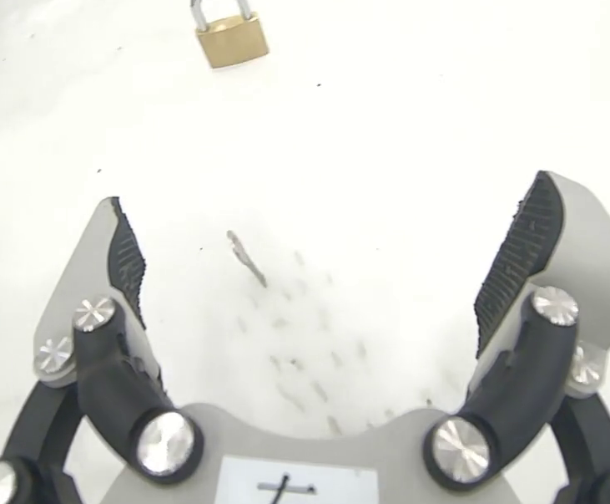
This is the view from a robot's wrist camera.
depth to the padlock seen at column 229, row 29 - 24.9 cm.
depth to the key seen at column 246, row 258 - 21.5 cm.
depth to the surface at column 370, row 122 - 24.0 cm.
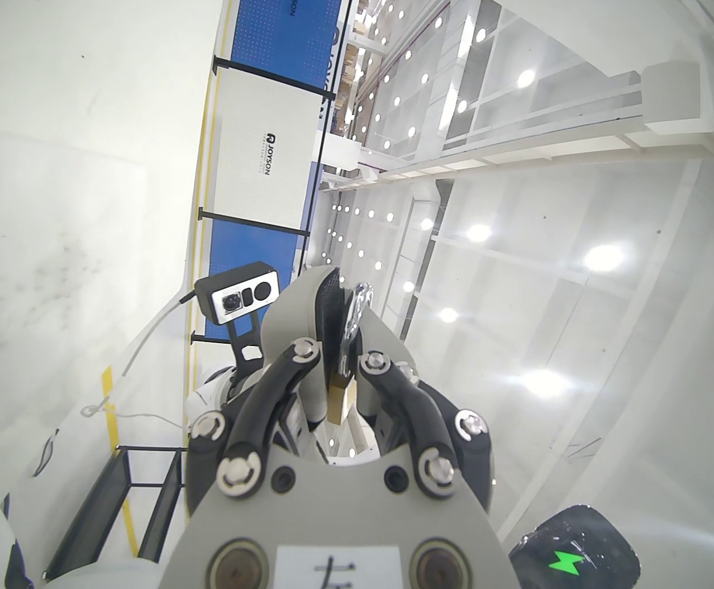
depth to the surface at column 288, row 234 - 293.7 cm.
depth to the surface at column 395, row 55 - 1040.7 cm.
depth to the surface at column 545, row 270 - 610.3 cm.
